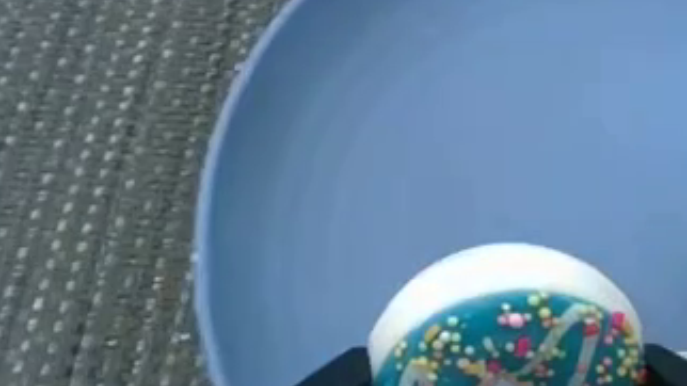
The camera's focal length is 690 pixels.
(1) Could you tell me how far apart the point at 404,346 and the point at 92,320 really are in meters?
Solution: Approximately 0.097m.
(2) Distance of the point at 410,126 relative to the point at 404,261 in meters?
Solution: Approximately 0.034m.
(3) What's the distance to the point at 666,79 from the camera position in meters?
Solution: Approximately 0.169m.
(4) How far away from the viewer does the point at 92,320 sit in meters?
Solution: Approximately 0.163m.
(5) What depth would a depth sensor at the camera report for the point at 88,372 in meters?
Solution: Approximately 0.158m.
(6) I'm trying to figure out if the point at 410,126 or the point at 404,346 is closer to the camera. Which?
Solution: The point at 404,346.
